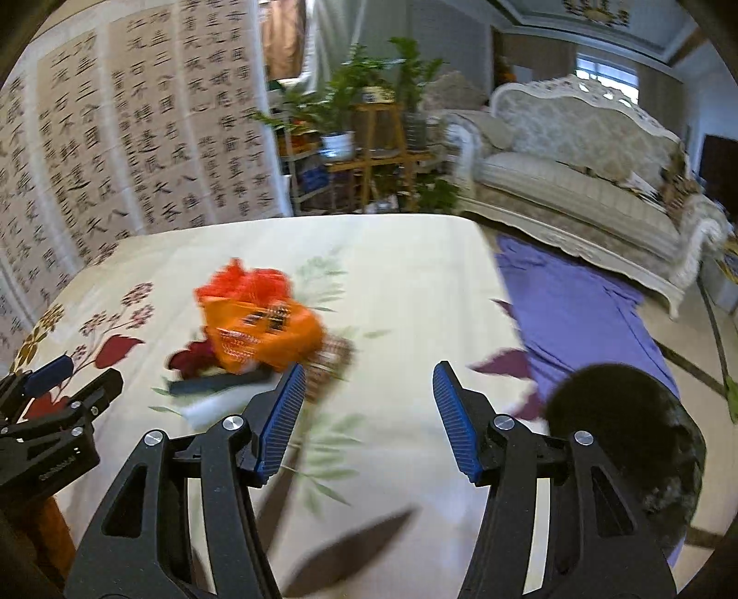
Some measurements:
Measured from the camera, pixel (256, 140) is 97.5 centimeters away.
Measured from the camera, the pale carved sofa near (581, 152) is 134.3 centimeters away.
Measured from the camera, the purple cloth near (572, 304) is 107.6 centimeters away.
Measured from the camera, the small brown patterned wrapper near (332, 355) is 19.6 centimeters away.
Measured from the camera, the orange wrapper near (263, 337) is 17.8 centimeters away.
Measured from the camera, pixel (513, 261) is 135.0 centimeters away.
